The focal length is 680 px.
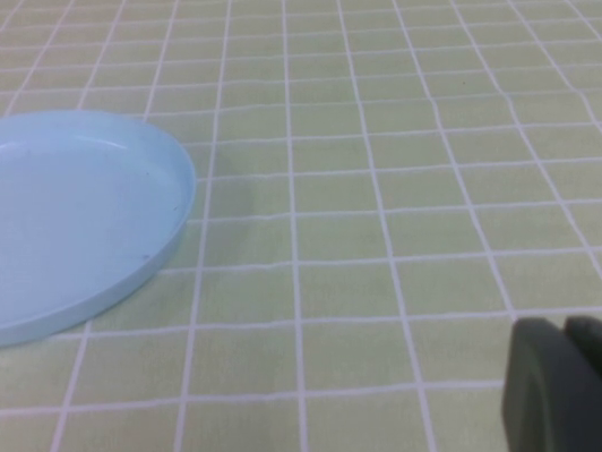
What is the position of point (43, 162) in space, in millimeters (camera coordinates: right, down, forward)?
(-165, -41, 444)

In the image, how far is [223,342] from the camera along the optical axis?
328 mm

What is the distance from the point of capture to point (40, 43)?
604 mm

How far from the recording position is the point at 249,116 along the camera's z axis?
49.7 cm

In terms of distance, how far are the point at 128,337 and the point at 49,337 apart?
0.126 feet

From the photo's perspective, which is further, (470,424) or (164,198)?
(164,198)

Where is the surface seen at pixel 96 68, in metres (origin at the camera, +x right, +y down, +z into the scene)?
(-0.166, -0.127, 0.564)

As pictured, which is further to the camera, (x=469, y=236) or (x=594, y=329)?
(x=469, y=236)

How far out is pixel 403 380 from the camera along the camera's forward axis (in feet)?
1.013

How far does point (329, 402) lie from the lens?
11.82 inches

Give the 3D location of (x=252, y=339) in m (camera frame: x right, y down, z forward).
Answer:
(-0.023, 0.055, 0.330)

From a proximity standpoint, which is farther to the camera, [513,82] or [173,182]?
[513,82]

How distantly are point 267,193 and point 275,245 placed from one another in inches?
1.98

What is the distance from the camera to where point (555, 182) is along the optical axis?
16.59 inches

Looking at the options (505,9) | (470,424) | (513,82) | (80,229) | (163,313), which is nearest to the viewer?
(470,424)

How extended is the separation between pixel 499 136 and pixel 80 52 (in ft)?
1.156

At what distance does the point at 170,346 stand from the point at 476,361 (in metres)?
0.144

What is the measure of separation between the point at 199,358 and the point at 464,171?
0.211 m

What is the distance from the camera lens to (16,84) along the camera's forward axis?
1.789 feet

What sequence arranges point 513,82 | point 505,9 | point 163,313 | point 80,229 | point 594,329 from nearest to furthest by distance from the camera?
point 594,329 → point 163,313 → point 80,229 → point 513,82 → point 505,9

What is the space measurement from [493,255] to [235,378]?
6.15 inches

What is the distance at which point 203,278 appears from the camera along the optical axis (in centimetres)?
36.4

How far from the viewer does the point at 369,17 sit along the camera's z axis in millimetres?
627
